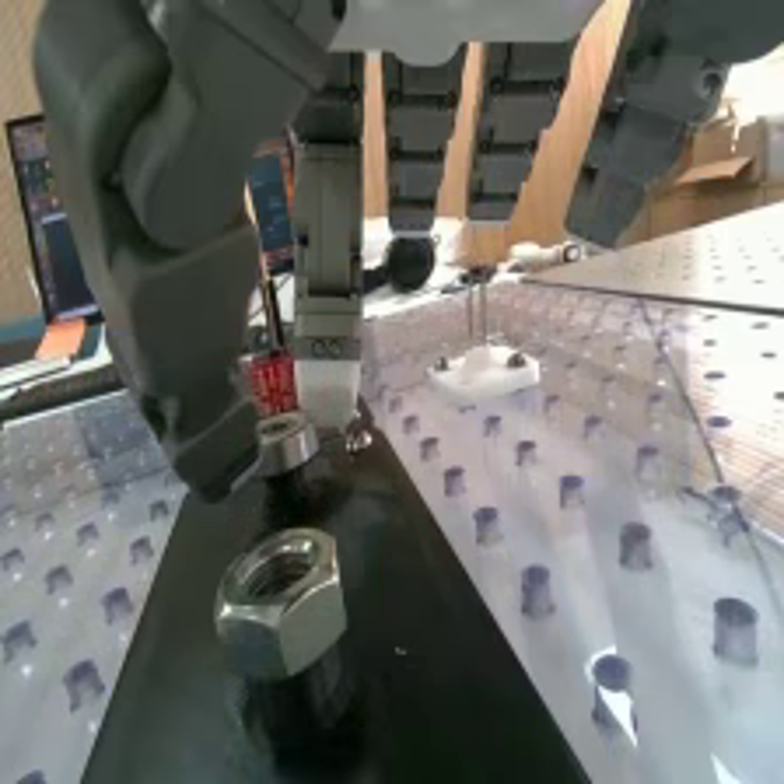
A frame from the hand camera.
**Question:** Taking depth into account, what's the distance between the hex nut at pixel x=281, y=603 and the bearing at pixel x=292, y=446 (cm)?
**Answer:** approx 6.9 centimeters

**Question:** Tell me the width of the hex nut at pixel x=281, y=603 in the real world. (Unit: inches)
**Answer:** It's about 0.7 inches across.

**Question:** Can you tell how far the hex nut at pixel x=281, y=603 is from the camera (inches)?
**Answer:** Roughly 2.7 inches.

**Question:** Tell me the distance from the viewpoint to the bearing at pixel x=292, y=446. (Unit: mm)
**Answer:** The camera is 134 millimeters from the bearing at pixel x=292, y=446.

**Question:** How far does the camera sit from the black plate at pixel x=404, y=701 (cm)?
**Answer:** It's about 7.3 centimeters away.

